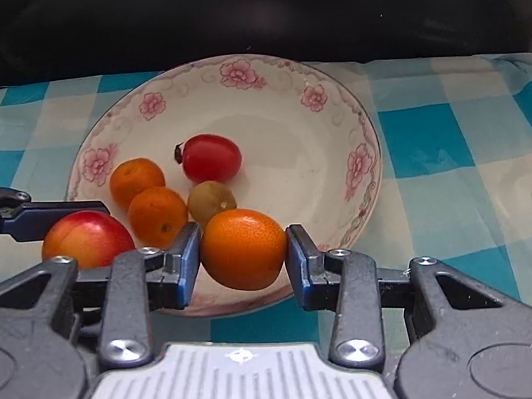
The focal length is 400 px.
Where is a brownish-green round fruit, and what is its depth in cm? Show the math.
Position in the image: (211, 197)
Endpoints: (190, 212), (228, 188)
Size in pixels = √((228 − 190)² + (212 − 188)²) = 45 px
Real size ≈ 2.4 cm
Depth = focal length × real size / size in pixels = 400 × 2.4 / 45 = 21.3 cm
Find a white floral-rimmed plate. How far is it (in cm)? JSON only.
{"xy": [306, 137], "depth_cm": 25.0}
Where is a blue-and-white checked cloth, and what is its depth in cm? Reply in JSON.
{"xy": [498, 183], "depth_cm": 20.8}
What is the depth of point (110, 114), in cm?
26.2
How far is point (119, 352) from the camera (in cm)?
5.3
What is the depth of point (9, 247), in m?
0.24
